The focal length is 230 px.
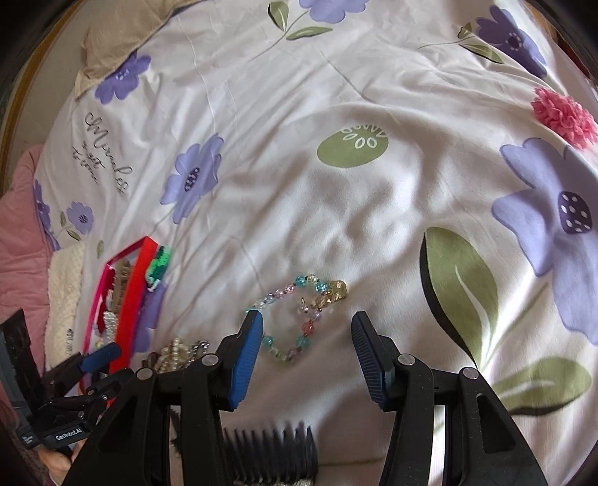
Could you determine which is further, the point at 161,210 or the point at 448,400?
the point at 161,210

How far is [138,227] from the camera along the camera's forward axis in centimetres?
36.9

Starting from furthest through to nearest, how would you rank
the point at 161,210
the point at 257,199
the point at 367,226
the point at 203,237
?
the point at 161,210 → the point at 203,237 → the point at 257,199 → the point at 367,226

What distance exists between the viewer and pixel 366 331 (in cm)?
9.5

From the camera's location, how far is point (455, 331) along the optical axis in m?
0.088

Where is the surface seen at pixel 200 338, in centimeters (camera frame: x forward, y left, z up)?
(18.1, 9.2, -7.3)

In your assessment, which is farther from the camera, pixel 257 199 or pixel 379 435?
pixel 257 199

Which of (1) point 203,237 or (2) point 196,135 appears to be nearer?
(1) point 203,237

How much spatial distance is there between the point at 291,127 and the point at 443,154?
181 millimetres

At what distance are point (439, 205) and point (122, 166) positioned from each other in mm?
622

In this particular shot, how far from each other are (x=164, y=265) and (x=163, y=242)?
7.2 centimetres

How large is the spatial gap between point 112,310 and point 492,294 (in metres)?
0.432

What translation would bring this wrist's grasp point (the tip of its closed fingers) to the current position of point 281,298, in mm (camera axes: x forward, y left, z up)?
(32, 17, 6)

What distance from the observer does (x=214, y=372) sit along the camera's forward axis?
0.071m

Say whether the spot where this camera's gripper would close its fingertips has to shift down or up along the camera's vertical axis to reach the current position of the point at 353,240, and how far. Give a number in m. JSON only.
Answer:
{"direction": "up", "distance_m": 0.047}

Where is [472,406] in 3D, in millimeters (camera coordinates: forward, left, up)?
(47, -54, -48)

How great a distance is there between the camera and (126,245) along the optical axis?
370mm

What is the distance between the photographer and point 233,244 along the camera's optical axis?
0.718 ft

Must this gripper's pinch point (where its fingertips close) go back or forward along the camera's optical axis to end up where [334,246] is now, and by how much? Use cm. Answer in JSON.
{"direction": "forward", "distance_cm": 3.1}

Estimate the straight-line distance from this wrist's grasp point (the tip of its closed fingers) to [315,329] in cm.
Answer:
1.2

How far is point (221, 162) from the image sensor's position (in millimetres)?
314

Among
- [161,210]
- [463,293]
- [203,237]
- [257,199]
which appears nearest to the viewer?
[463,293]

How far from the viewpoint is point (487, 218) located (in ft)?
0.376

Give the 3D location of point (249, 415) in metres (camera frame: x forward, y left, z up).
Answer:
(0.114, 0.034, -0.098)

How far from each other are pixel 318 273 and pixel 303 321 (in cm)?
3.5

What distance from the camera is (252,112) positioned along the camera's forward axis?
0.321 metres

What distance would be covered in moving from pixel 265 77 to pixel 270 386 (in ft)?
1.528
